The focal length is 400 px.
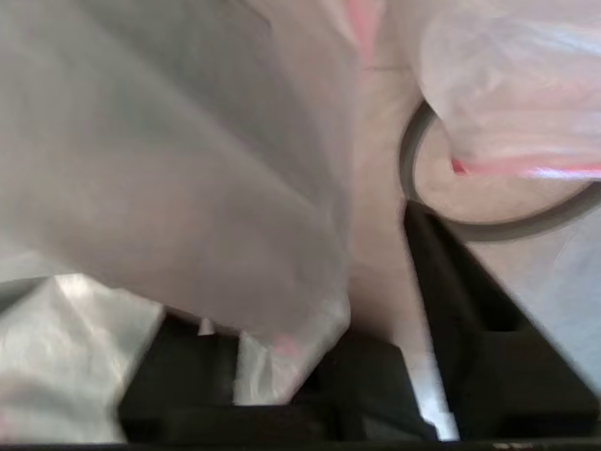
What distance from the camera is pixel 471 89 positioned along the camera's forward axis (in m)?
0.28

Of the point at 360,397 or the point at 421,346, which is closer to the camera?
the point at 360,397

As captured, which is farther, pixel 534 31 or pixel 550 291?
pixel 550 291

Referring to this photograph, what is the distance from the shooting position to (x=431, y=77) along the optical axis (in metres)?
0.29

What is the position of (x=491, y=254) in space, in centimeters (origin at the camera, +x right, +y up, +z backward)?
(25.2, -3.8, -53.4)

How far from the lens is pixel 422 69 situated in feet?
0.94

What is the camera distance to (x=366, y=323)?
621 mm

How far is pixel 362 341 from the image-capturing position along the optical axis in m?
0.62

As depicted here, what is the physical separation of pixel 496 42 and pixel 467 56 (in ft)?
0.06

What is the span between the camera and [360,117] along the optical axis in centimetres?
35.5

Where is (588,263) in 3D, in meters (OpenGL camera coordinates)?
(0.395, -0.052, -0.554)

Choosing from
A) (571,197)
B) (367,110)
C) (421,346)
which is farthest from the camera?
(421,346)

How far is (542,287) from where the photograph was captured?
0.59m

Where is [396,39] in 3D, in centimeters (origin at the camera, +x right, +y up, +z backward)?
(7.3, 14.1, -30.8)

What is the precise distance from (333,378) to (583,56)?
42.4 cm

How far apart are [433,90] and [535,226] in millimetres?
299

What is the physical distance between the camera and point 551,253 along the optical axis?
1.762 ft

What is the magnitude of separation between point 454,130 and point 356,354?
14.74 inches

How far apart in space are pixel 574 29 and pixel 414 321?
48.6 centimetres

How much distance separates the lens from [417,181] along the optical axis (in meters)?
0.41

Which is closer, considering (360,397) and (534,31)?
(534,31)

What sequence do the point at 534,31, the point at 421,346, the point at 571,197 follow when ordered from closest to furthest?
the point at 534,31 < the point at 571,197 < the point at 421,346

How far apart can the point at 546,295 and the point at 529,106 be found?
0.45 meters
